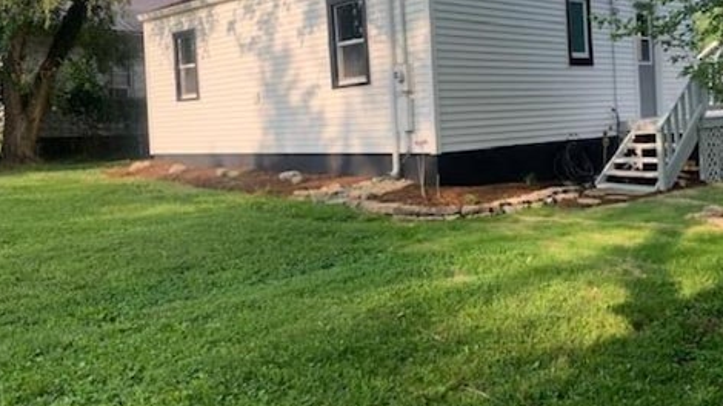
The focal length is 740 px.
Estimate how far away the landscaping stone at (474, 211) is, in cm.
805.5
